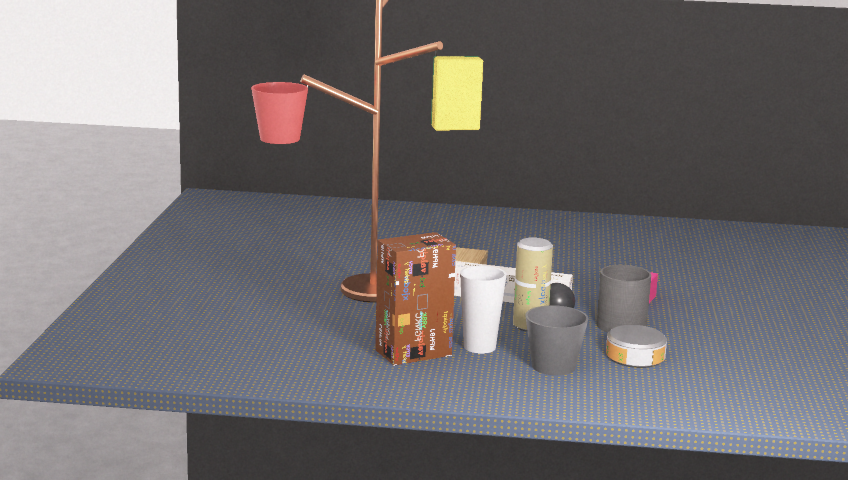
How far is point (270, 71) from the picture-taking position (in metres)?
2.665

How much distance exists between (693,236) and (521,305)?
0.608 metres

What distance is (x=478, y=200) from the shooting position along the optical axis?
269.9 centimetres

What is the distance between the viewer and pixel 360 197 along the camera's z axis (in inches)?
107.20

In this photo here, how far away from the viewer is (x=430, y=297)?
1.939 metres

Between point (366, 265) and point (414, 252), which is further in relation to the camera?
point (366, 265)

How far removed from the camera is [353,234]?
2.505 meters

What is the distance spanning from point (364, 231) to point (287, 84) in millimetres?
468

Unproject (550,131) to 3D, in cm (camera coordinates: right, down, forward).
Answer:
(24.0, -20.6, 264.2)

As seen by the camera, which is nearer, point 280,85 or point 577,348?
point 577,348

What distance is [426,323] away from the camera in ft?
6.392

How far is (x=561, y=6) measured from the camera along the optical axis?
2568 mm

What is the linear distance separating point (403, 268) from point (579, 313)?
261 mm

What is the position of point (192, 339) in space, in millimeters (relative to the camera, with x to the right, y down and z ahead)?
(-335, 144, 2013)

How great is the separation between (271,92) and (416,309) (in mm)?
435

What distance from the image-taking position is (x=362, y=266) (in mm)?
2340
